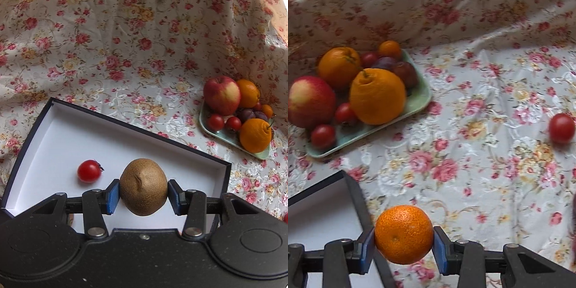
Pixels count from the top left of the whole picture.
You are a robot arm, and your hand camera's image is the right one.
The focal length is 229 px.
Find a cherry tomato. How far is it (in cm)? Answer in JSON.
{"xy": [562, 128], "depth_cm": 19.4}
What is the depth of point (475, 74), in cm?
27.3
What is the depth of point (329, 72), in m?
0.27
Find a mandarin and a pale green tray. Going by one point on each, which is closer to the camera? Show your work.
Mandarin: pixel (404, 234), depth: about 11.7 cm
Pale green tray: pixel (415, 103), depth: about 27.9 cm
Comparison: 11.7 < 27.9
Closer to the camera: mandarin
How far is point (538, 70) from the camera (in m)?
0.25
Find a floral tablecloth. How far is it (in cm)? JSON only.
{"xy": [476, 165], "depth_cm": 22.9}
